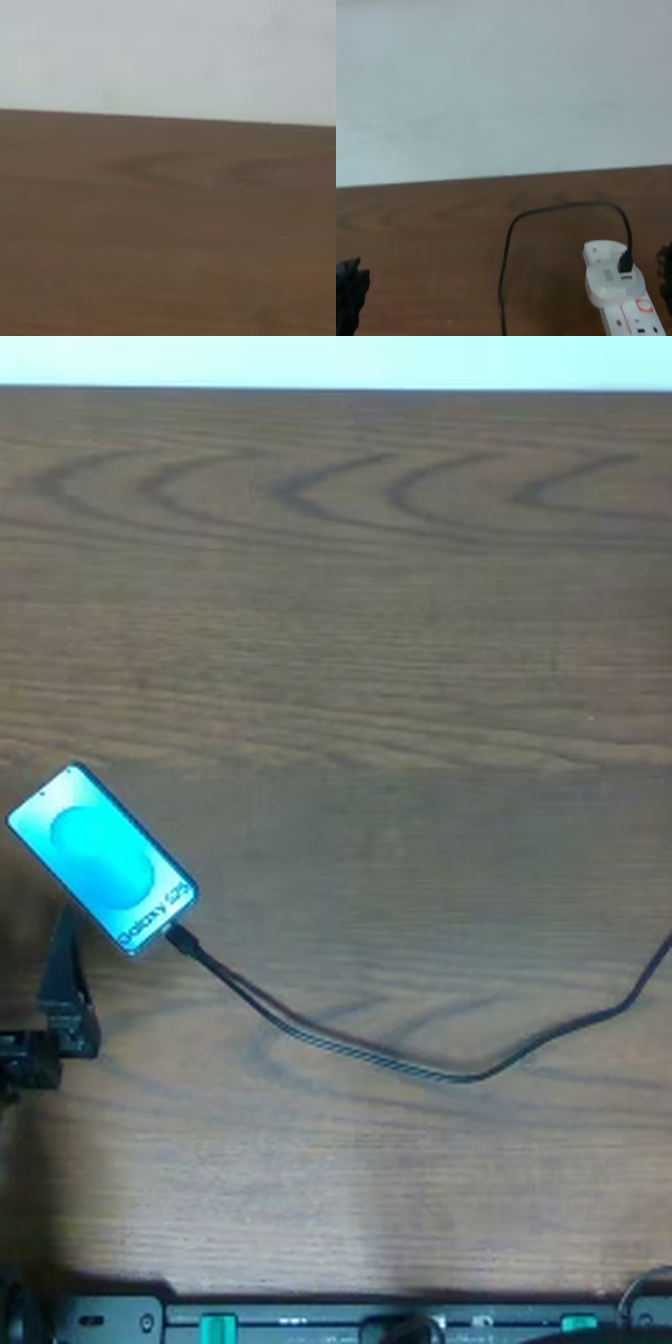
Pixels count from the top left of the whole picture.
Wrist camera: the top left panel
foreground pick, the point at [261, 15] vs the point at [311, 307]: point at [311, 307]
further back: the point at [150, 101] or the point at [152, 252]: point at [150, 101]
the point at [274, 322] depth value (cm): 37
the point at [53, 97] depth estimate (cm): 62
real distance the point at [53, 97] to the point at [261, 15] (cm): 19
